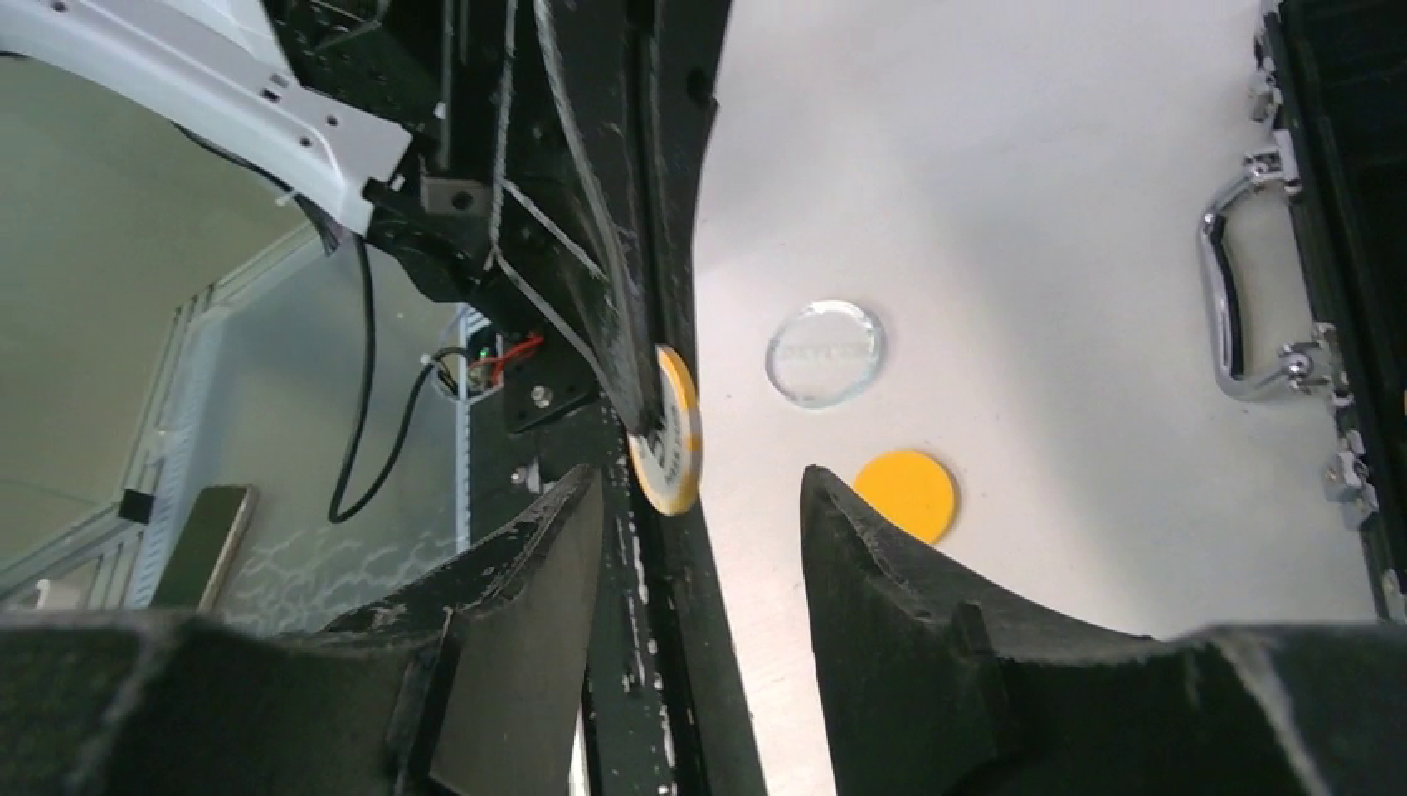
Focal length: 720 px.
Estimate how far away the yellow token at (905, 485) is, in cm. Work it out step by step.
Real size ≈ 4.7 cm
Edge pixels: (876, 458), (950, 526)
Apparent size = √((950 − 876)² + (526 − 458)²) = 100 px
Depth = focal length × real size / apparent size = 720 × 4.7 / 100 = 33.8 cm
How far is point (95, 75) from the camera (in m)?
0.354
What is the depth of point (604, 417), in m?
0.448
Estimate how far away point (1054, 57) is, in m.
0.415
